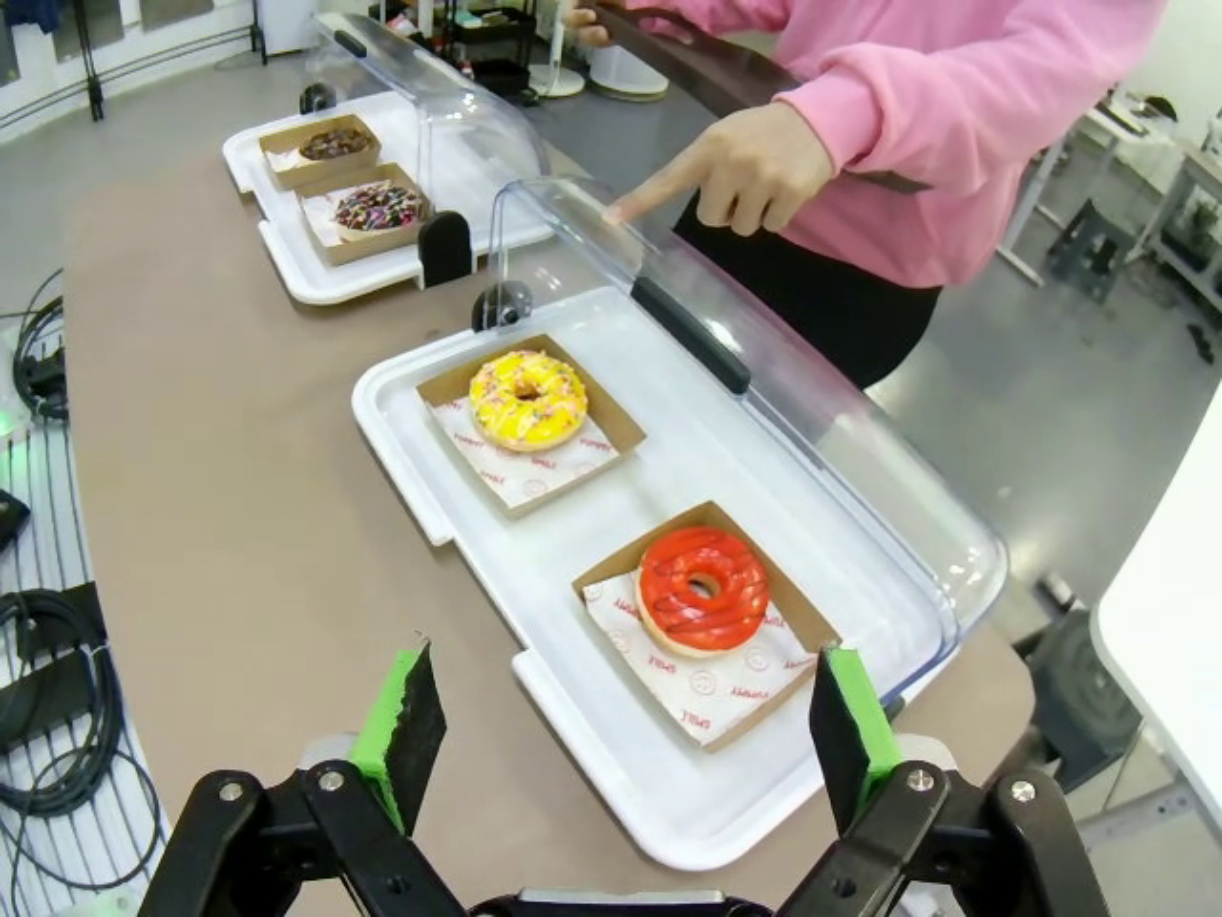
- Which side of the image would the yellow donut at 527,396 move toward on its way to the kraft paper box at 722,696, the left or the right?
- right
- Which way along the image's horizontal axis does the yellow donut at 527,396 need to go to meet the brown box at 799,612? Reply with left or right.
- right
- In terms of width, is the yellow donut at 527,396 larger than 20 cm?
- no
- To land on the yellow donut at 527,396, should the kraft paper box at 722,696 move up or down on screen?
- up
